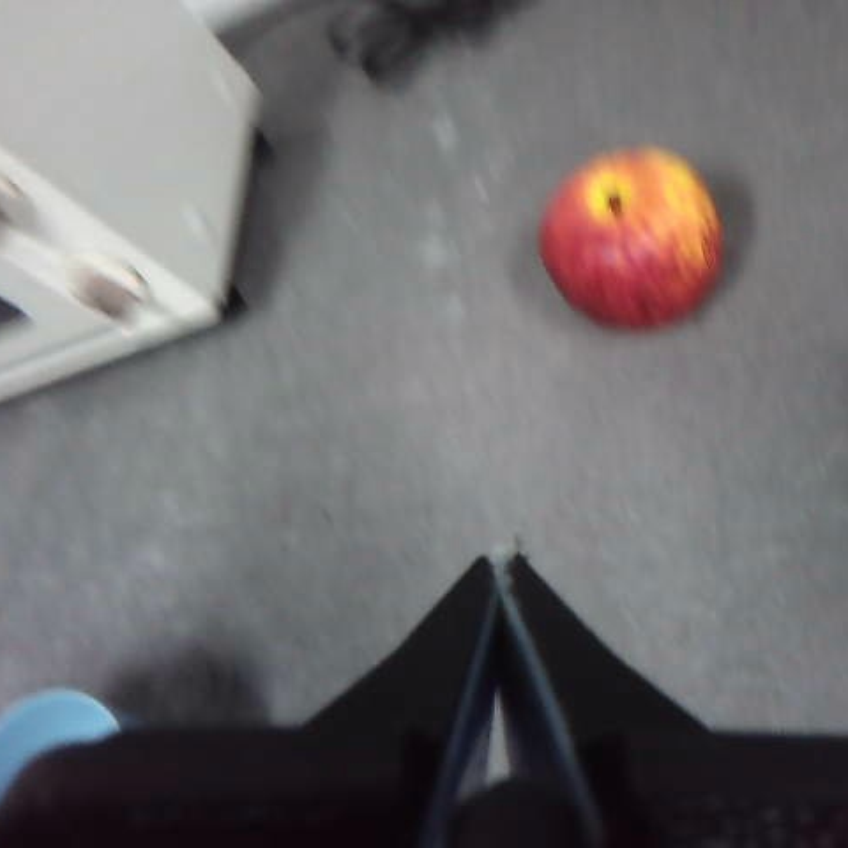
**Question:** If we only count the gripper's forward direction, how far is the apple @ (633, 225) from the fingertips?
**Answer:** 217 mm

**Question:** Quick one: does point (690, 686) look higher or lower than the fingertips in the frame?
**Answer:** lower

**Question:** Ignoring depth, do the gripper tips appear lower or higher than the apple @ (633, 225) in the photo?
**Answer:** lower

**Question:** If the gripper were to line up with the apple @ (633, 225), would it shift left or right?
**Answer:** right

